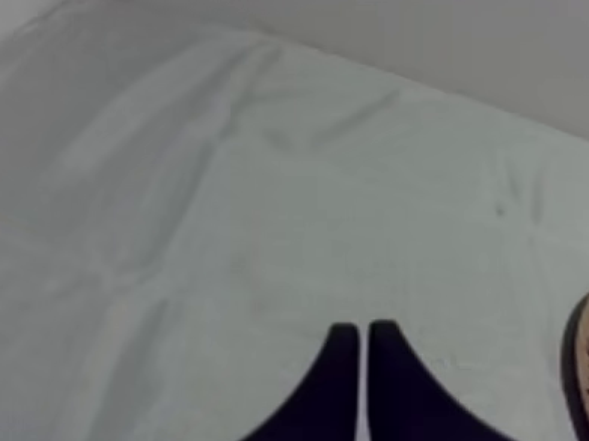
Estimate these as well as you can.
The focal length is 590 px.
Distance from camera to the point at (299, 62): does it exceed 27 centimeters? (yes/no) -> Yes
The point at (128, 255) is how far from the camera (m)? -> 0.369 meters
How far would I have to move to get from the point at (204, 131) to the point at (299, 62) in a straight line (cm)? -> 18.0 centimeters
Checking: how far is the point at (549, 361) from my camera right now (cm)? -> 35.3 centimeters
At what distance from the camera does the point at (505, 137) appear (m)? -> 0.584 meters
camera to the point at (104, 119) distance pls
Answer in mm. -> 475 millimeters
